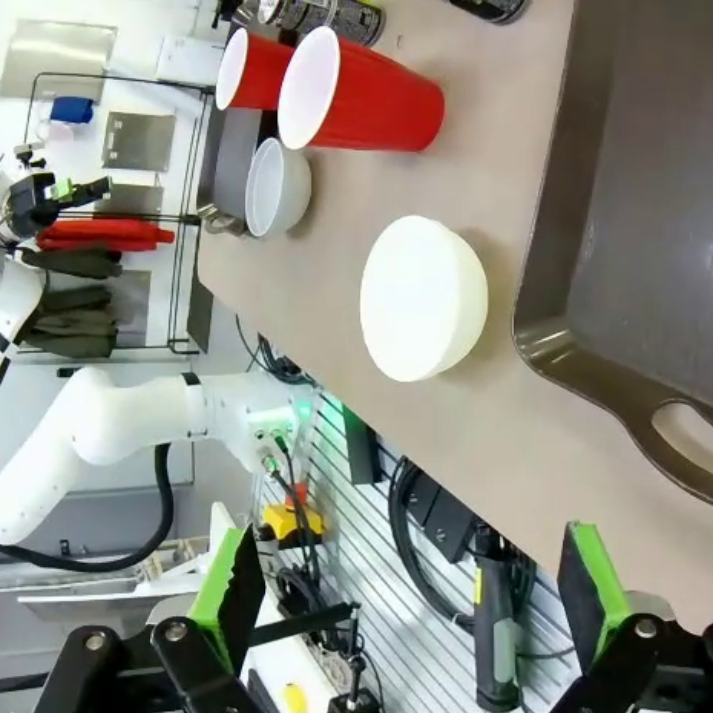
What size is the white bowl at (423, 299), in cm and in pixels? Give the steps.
Actual size ≈ 10.8 cm
Opposite edges: (424, 216), (424, 379)
Size in pixels = 379 - 216 = 163 px
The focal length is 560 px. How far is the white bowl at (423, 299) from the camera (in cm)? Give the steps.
Distance from the camera = focal length × actual size / size in pixels = 560 × 10.8 / 163 = 37.1 cm
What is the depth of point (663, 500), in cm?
27.4
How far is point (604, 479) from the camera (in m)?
0.307
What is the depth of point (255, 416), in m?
0.928
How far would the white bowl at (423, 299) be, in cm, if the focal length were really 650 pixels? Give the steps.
Distance from the camera = focal length × actual size / size in pixels = 650 × 10.8 / 163 = 43.1 cm
